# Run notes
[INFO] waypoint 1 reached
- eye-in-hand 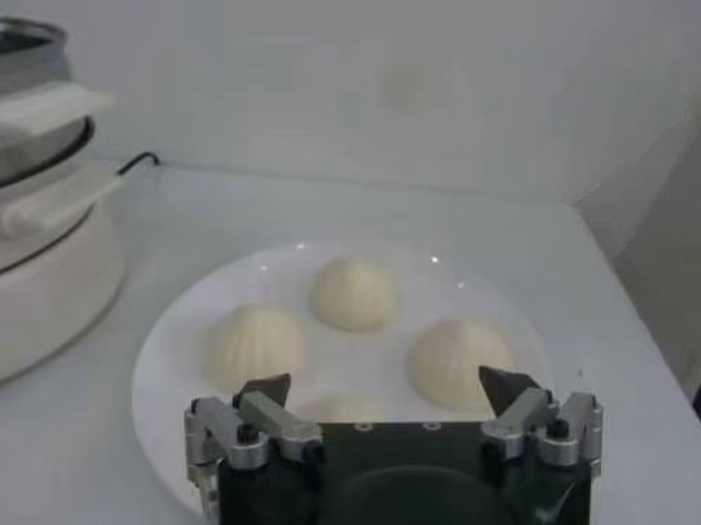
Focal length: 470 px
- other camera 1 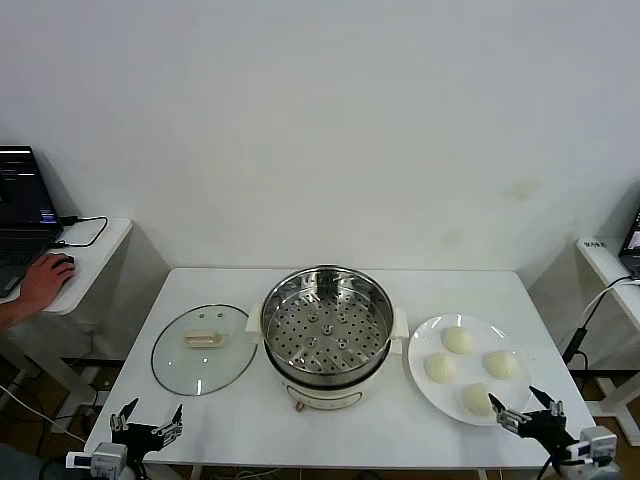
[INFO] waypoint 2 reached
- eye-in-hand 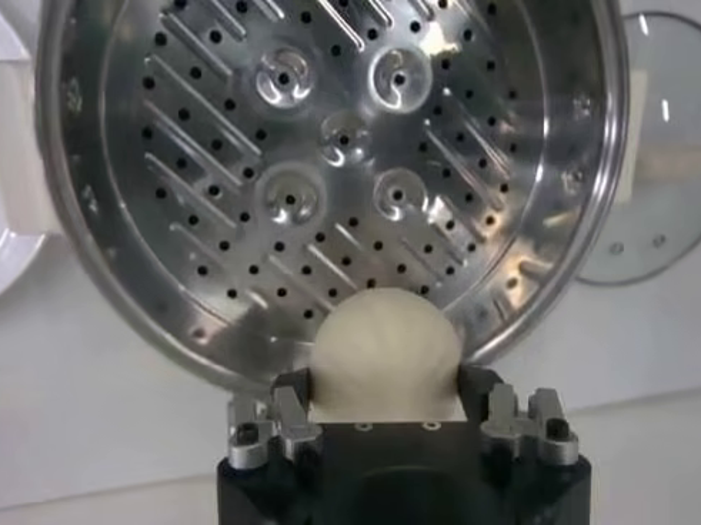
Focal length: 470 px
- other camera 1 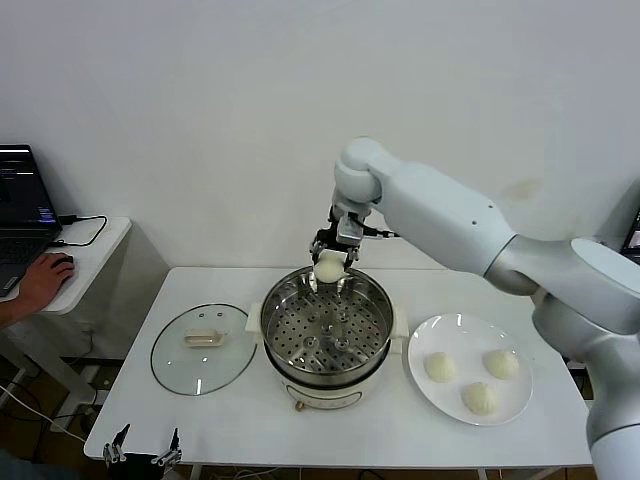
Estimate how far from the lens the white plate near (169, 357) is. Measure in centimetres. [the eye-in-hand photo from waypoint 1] approx. 36.8 centimetres
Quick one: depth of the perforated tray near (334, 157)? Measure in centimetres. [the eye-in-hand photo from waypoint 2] approx. 30.4 centimetres
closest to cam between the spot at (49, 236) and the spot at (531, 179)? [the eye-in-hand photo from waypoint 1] the spot at (49, 236)
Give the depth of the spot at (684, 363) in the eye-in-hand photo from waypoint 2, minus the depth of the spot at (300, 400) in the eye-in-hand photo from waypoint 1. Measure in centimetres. 23.8 centimetres
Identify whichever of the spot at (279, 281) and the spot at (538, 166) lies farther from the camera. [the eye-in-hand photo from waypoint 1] the spot at (538, 166)
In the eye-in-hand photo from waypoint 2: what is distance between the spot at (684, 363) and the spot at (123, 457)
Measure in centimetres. approx. 68.0 centimetres
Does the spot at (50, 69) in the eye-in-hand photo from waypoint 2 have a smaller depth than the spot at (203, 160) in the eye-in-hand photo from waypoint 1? yes
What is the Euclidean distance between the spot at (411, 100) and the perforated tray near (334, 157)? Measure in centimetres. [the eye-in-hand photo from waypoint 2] approx. 6.1 centimetres
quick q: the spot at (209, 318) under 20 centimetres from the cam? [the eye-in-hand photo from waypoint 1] no
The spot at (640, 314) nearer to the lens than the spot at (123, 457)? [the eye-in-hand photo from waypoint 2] no
